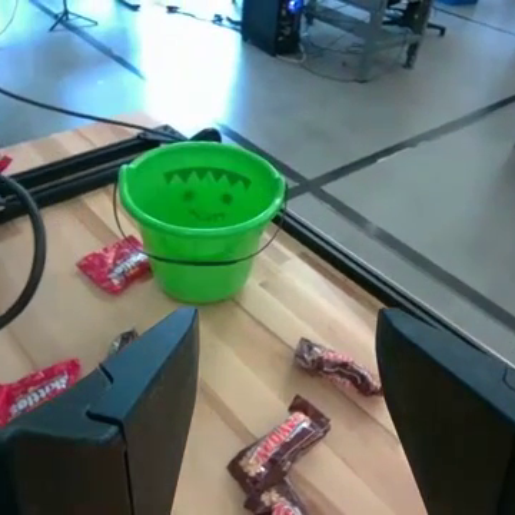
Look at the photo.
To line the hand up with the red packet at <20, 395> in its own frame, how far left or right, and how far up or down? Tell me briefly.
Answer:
Go 224 millimetres left and 210 millimetres down.
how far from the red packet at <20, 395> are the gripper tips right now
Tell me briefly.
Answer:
It's 396 millimetres.
